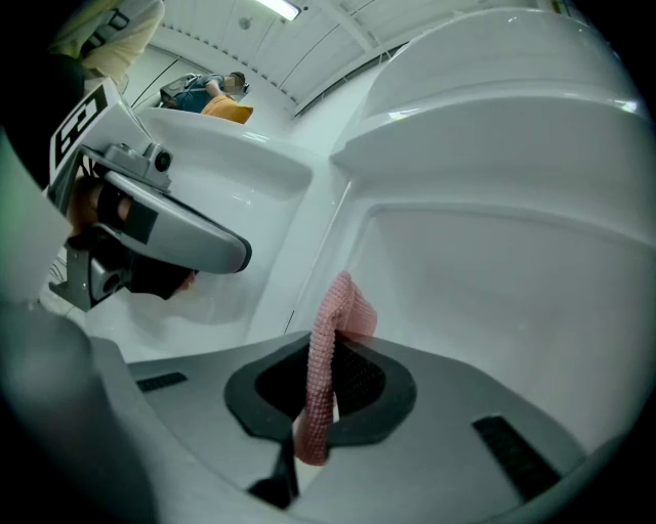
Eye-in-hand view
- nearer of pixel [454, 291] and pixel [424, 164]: pixel [424, 164]
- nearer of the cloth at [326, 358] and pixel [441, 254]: the cloth at [326, 358]
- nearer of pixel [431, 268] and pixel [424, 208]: pixel [424, 208]
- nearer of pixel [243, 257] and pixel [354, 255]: pixel [243, 257]
